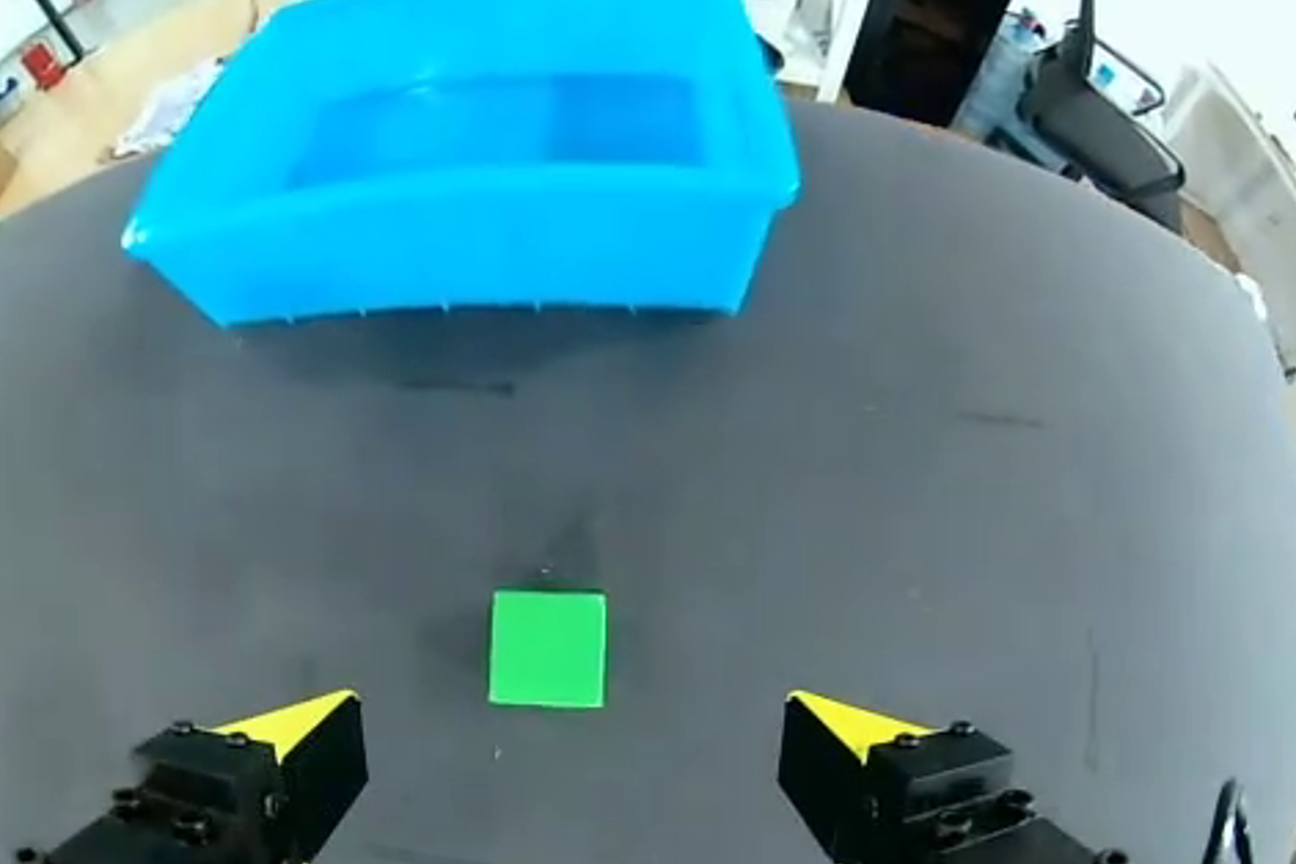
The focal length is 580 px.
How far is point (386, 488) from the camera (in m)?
0.183
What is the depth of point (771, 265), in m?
0.203
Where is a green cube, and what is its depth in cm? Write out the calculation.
Pixel: (551, 645)
Edge pixels: (488, 649), (606, 649)
Span in pixels = 606 − 488 = 118 px
Physical span ≈ 3.0 cm
Distance from the camera = focal length × physical span / span in pixels = 580 × 3.0 / 118 = 14.7 cm
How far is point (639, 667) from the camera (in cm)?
16.6
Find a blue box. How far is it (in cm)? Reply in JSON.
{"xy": [469, 133], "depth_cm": 22.4}
